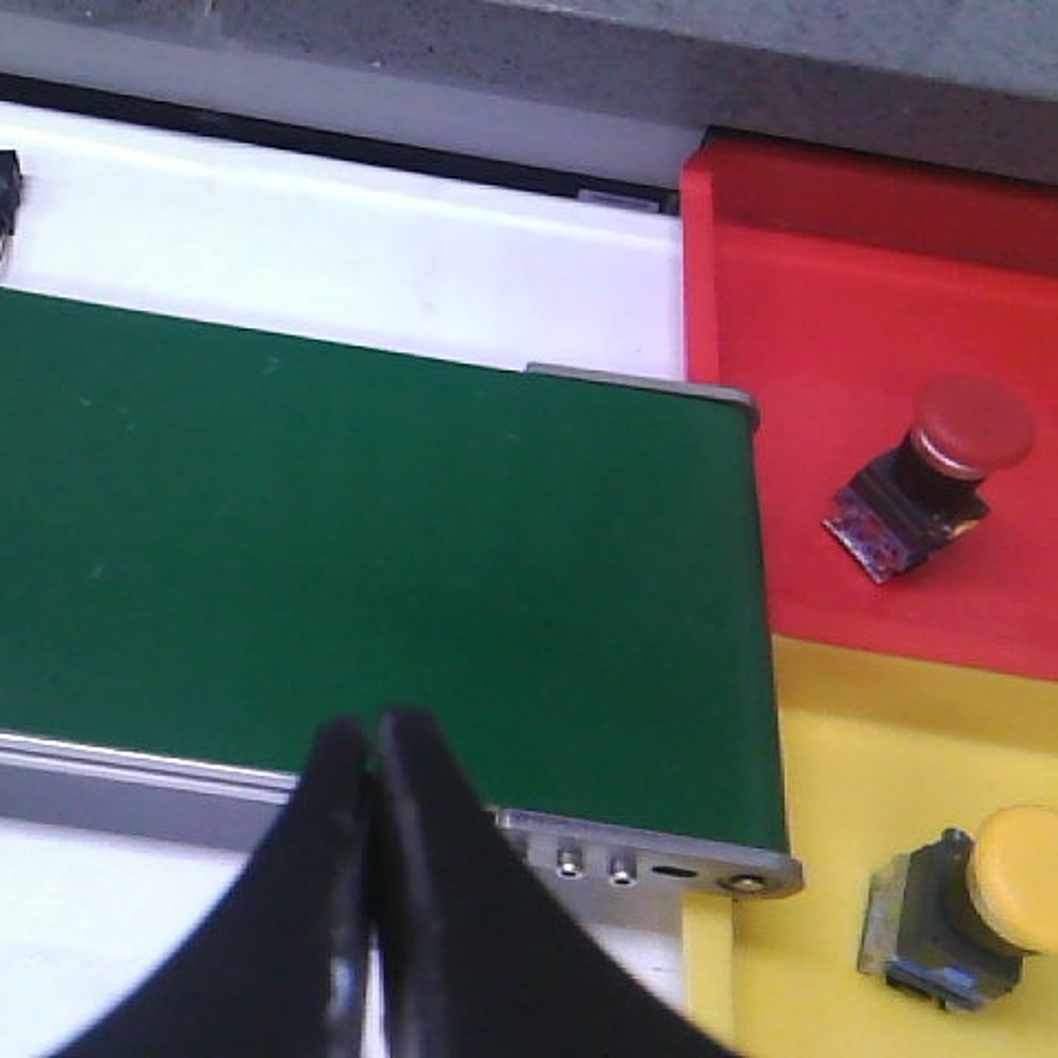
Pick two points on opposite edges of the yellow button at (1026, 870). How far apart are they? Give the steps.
Real size ≈ 3.5 cm
Edge pixels: (1026, 805), (1026, 948)
Size in pixels = 948 - 805 = 143 px
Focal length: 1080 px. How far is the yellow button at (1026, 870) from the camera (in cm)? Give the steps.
Depth = focal length × real size / size in pixels = 1080 × 3.5 / 143 = 26.4 cm
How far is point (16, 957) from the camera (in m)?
0.312
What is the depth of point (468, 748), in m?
0.286
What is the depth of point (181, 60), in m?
0.494
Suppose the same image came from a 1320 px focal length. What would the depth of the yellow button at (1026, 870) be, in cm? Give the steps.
Depth = focal length × real size / size in pixels = 1320 × 3.5 / 143 = 32.3 cm
